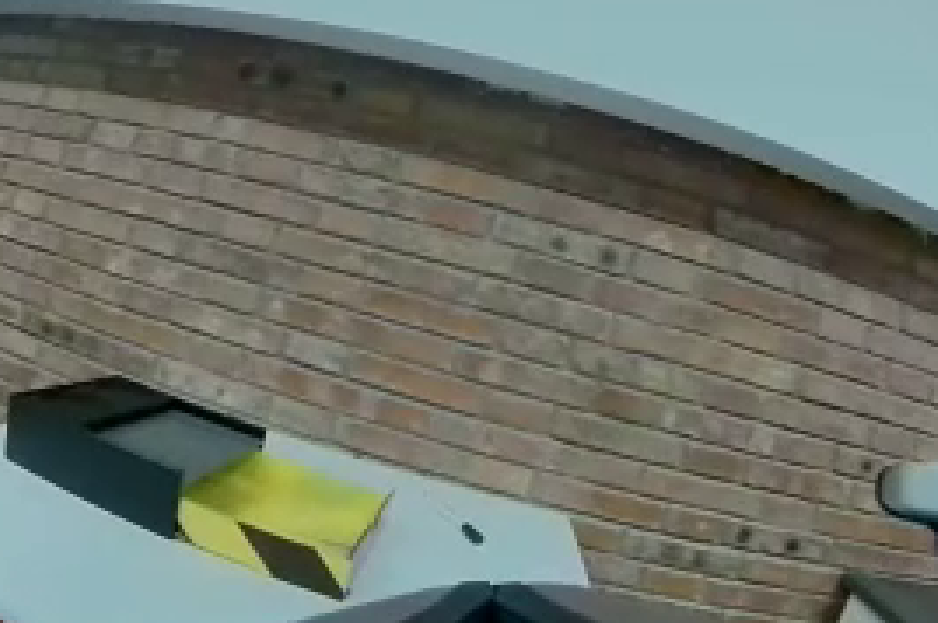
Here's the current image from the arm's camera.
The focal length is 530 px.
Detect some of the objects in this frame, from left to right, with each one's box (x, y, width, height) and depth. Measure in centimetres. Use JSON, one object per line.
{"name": "black open box", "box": [7, 378, 259, 161], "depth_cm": 51.2}
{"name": "yellow box", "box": [178, 452, 210, 146], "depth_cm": 59.5}

